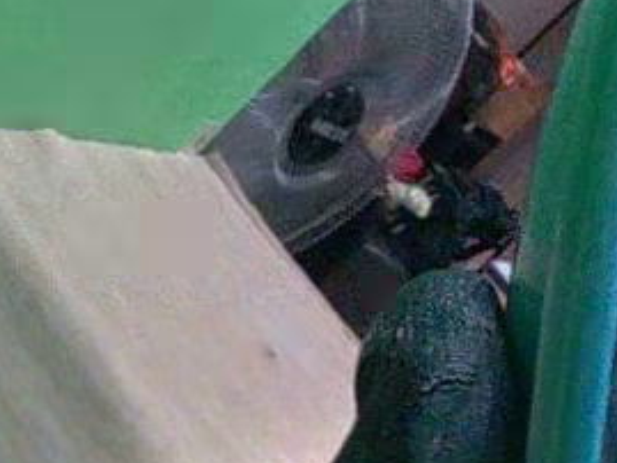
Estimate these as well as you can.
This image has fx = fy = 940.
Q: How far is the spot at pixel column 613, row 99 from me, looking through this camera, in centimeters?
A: 6.3 centimeters.
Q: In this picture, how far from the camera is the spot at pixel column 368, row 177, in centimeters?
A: 104.2 centimeters.
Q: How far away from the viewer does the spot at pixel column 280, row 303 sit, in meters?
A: 0.571 meters.
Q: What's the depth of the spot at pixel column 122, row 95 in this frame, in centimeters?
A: 52.2 centimeters.
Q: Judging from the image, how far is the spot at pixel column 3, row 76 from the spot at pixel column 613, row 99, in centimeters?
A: 41.9 centimeters.
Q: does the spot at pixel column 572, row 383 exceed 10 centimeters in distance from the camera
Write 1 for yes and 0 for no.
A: 0
